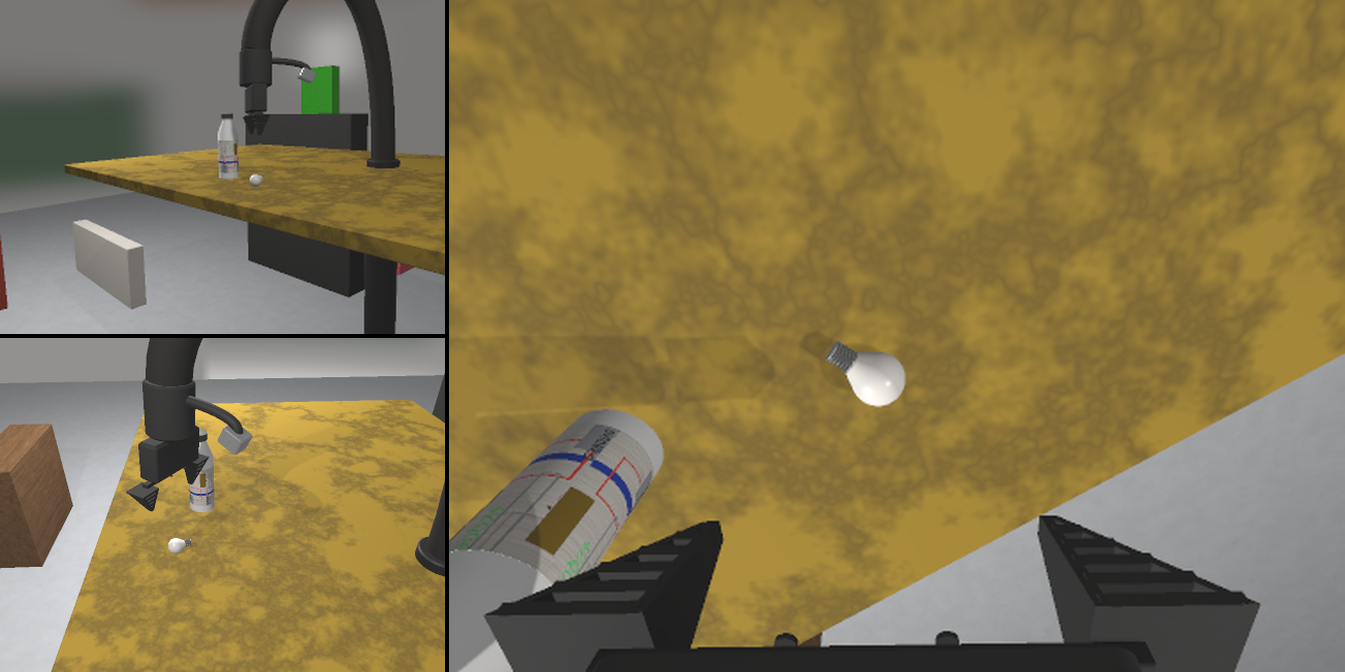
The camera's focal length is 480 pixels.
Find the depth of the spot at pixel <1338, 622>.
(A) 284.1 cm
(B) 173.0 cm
(B) 173.0 cm
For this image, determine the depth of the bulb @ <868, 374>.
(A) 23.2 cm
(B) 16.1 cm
(A) 23.2 cm
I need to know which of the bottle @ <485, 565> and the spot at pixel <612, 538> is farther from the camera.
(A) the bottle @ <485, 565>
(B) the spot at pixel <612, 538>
(B) the spot at pixel <612, 538>
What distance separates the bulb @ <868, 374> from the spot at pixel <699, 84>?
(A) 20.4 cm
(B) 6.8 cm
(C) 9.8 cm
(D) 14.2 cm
(D) 14.2 cm
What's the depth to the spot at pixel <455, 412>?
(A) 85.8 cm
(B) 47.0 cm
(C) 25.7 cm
(C) 25.7 cm
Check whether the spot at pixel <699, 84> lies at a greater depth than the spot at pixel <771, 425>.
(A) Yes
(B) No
(B) No
